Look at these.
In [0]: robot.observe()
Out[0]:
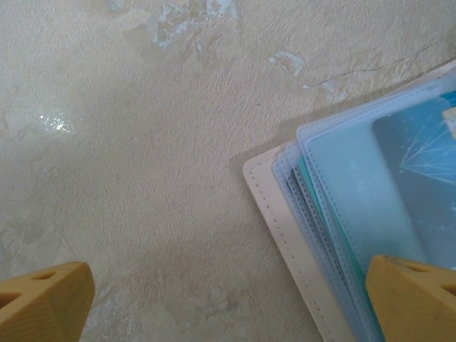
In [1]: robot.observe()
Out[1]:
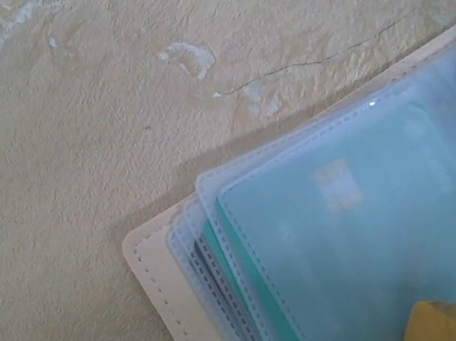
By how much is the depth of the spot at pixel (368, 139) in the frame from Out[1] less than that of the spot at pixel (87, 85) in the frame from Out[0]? 0.030 m
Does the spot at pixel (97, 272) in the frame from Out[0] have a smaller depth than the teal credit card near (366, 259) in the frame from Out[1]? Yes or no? no
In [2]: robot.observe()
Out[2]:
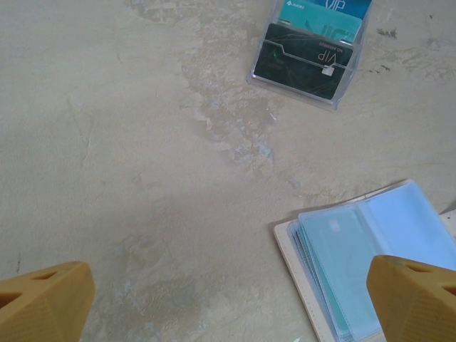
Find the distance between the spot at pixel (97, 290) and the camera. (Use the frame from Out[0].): 0.124 m
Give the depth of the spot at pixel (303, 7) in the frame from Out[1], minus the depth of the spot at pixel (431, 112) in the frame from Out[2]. -0.213 m
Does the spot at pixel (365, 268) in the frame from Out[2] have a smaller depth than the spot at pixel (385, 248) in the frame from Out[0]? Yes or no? no
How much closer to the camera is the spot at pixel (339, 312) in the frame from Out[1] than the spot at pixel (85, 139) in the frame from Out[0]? 0.029 m
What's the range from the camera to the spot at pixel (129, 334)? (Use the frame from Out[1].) 0.113 m
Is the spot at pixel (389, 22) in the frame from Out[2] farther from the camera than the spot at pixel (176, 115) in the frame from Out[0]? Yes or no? yes
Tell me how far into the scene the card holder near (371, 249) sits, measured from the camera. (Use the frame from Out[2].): 0.234 m
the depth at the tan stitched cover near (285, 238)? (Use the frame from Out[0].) 0.111 m
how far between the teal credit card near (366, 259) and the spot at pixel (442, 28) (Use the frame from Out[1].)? 0.062 m
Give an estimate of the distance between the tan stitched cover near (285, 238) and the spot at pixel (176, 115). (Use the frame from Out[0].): 0.071 m
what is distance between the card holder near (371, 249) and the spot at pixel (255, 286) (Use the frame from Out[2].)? 0.104 m
